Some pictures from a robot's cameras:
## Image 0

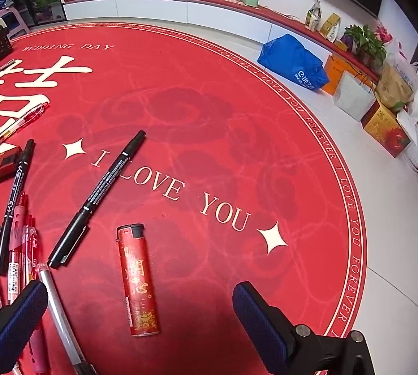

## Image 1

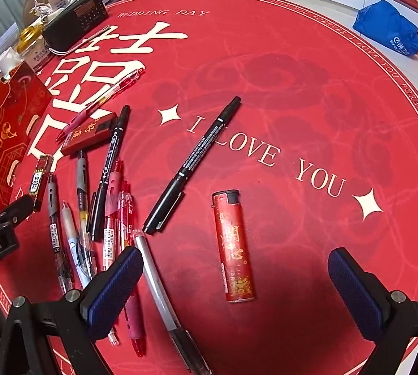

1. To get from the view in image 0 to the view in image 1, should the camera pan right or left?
Left
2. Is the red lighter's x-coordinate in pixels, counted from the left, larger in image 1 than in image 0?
Yes
